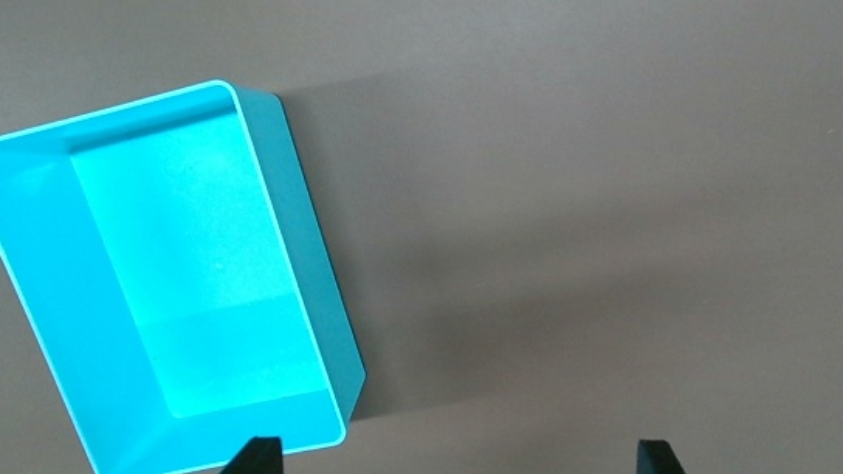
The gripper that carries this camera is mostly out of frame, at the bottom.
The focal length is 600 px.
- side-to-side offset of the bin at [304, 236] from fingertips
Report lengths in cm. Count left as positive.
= 16.7
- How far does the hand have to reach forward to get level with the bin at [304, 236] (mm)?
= 378
